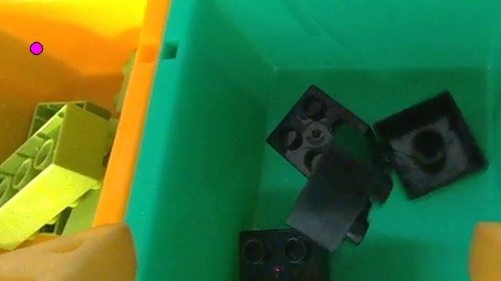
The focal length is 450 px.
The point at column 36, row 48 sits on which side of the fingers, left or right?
left
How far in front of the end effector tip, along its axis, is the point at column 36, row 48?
139 mm
